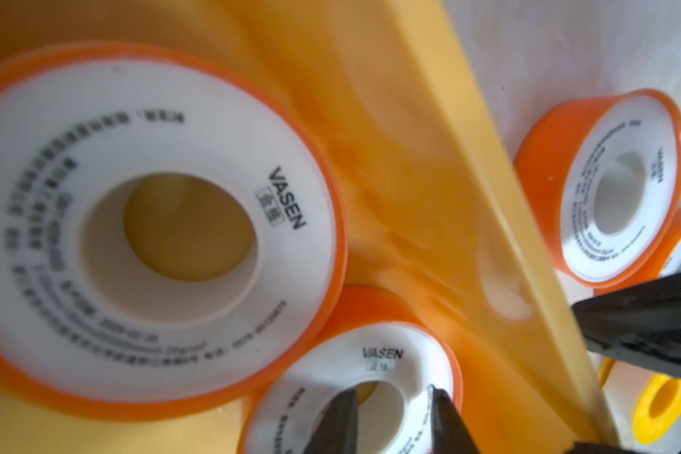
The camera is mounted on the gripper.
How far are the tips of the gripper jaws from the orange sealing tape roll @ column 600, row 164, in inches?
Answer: Something like 4.1 inches.
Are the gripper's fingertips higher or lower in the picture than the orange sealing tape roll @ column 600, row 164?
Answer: The gripper's fingertips are lower in the picture.
